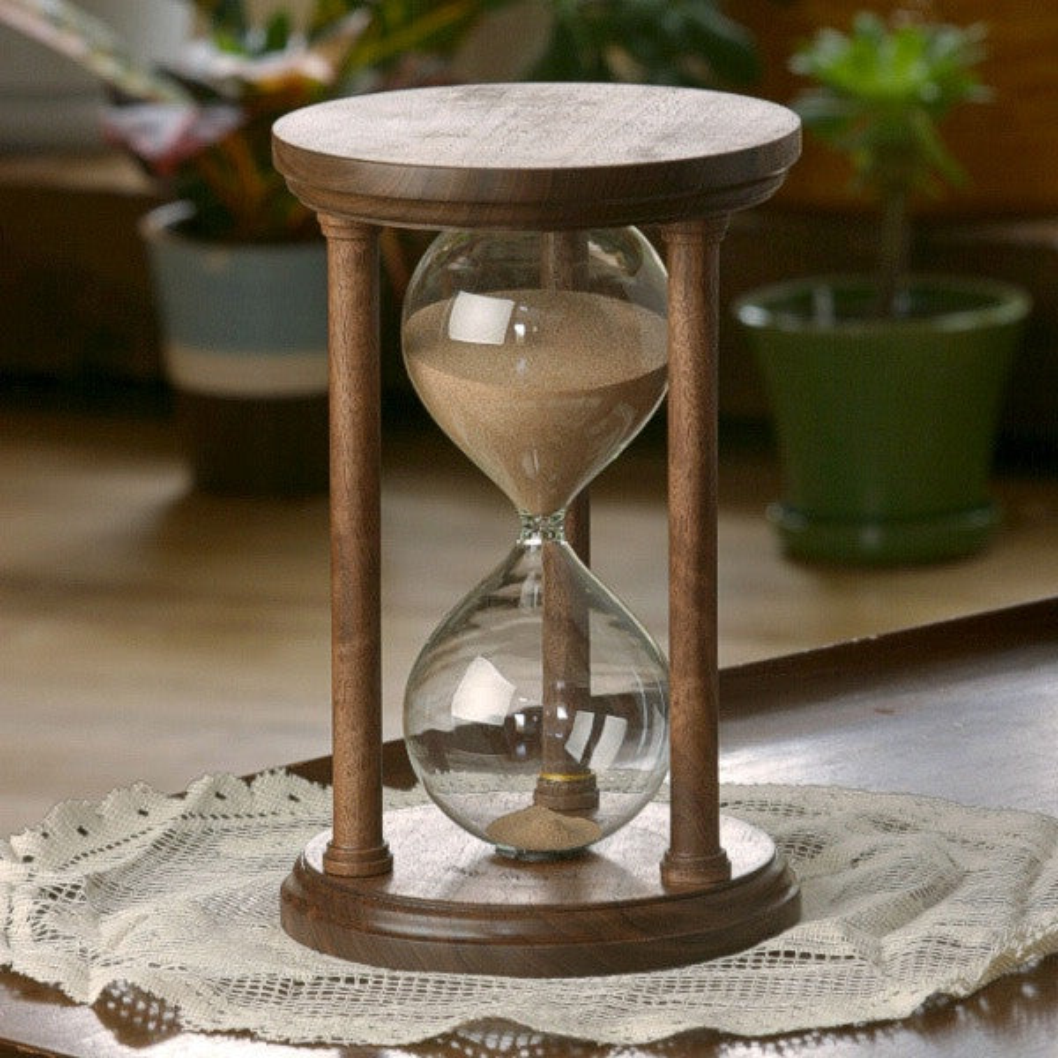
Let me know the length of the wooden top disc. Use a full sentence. The length of the wooden top disc is about 145 millimetres.
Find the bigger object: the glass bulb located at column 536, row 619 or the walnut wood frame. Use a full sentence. Of the glass bulb located at column 536, row 619 and the walnut wood frame, the one you would call bigger is the walnut wood frame.
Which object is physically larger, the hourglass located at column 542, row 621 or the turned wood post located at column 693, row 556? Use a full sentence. Between the turned wood post located at column 693, row 556 and the hourglass located at column 542, row 621, the one that would be longer end to end is the hourglass.
